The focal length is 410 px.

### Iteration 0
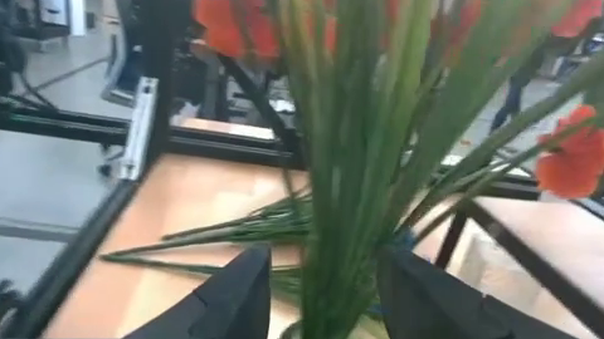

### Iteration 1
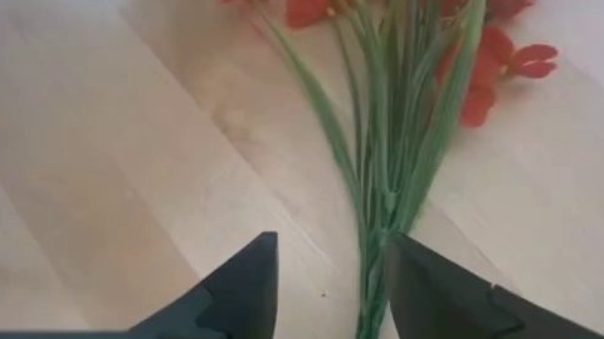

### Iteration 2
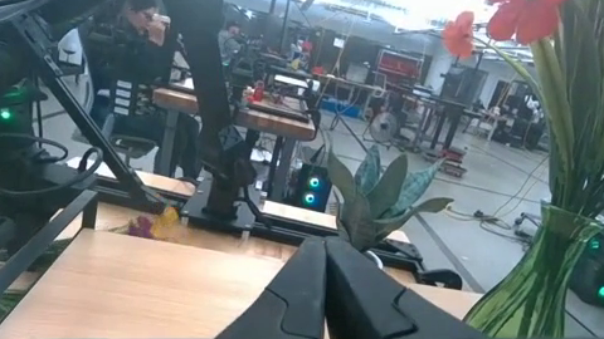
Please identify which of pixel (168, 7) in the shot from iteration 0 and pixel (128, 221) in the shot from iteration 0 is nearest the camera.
Pixel (128, 221) in the shot from iteration 0.
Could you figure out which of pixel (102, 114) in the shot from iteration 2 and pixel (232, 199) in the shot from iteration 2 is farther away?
Pixel (102, 114) in the shot from iteration 2.
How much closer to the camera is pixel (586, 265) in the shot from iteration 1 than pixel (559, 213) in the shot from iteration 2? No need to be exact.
8 cm.
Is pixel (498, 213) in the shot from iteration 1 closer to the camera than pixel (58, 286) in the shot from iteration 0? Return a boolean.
True
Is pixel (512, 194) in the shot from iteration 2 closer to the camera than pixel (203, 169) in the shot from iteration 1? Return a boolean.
False
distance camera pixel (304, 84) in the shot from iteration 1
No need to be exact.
20 cm.
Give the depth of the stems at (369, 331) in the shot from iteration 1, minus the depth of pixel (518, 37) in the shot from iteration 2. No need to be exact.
-3 cm.
